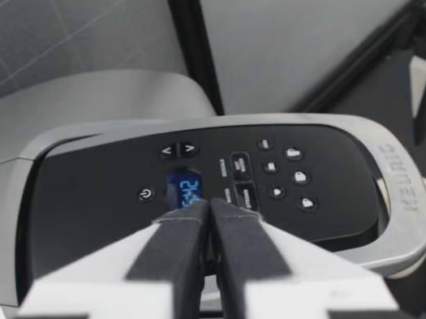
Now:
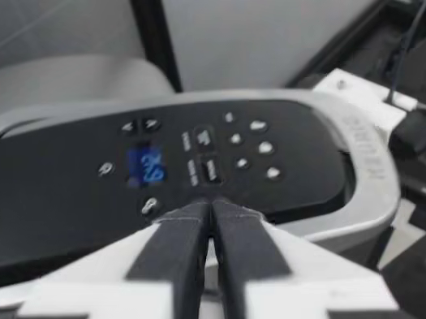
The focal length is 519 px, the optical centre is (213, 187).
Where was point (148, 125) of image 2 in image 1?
[187, 149]
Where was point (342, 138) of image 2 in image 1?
[377, 167]
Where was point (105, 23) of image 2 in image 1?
[145, 29]
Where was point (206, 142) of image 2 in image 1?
[242, 169]
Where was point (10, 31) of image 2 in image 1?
[55, 40]
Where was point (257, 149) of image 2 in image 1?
[292, 178]
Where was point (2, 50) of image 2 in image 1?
[47, 59]
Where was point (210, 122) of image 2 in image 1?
[247, 148]
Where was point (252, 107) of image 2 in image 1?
[289, 133]
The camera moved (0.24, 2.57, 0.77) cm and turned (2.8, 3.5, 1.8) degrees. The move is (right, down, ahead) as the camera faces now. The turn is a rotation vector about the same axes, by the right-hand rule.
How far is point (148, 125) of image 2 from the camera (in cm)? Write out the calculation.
In image 1: (187, 149)
Lens distortion: small
With the camera's turn undone = (187, 149) rotated by (-2.8, -3.5, -1.8) degrees = (154, 176)
Disparity in y = 176 − 125 = 51 px
Pixels from centre = 176 − 187 = -11 px
Depth = (focal length × move down − pixels from centre × move ahead) / disparity = (519 × 2.57 − (-11) × 0.77) / 51 = (1333.83 − (-8.47)) / 51 = 1342.3 / 51 = 26.3 cm
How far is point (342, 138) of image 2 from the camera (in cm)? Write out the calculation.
In image 1: (377, 167)
Lens distortion: small
With the camera's turn undone = (377, 167) rotated by (-2.8, -3.5, -1.8) degrees = (342, 188)
Disparity in y = 188 − 138 = 50 px
Pixels from centre = 188 − 187 = 1 px
Depth = (focal length × move down − pixels from centre × move ahead) / disparity = (519 × 2.57 − 1 × 0.77) / 50 = (1333.83 − 0.77) / 50 = 1333.06 / 50 = 26.7 cm
